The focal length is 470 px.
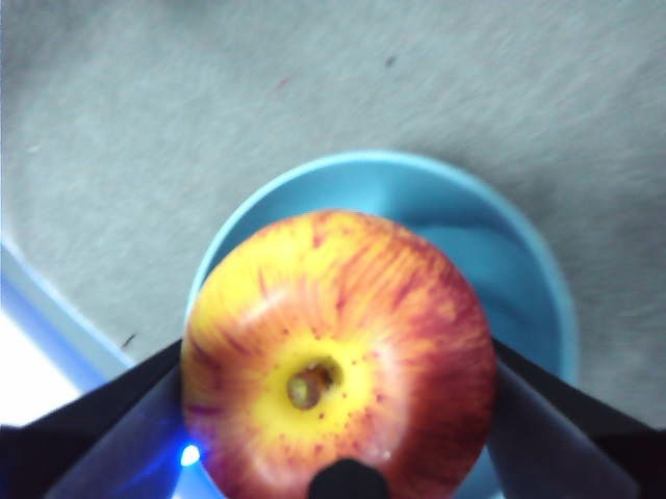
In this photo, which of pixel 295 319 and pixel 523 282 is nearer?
pixel 295 319

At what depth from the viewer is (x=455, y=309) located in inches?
3.55

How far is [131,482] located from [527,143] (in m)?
0.181

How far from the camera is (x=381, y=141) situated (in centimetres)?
20.5

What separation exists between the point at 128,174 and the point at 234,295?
16.1cm

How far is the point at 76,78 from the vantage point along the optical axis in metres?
0.232

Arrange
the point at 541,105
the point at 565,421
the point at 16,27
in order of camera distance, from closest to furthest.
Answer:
the point at 565,421 < the point at 541,105 < the point at 16,27

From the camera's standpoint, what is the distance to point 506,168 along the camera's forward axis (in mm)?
196

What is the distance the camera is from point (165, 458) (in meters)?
0.101

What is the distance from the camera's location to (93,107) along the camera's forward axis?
0.753 feet

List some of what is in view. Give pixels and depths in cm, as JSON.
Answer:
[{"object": "bowl", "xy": [519, 270], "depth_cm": 15.5}]

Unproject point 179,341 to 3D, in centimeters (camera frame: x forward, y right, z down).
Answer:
(11.4, -3.9, 2.3)

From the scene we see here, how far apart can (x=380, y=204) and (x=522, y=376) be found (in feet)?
0.302

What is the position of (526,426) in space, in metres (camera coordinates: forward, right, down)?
(0.097, 0.038, 0.037)

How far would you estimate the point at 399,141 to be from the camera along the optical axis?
0.204m

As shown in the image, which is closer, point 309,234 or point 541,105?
point 309,234

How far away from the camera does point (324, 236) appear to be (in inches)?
3.65

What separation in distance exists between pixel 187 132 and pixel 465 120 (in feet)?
0.415
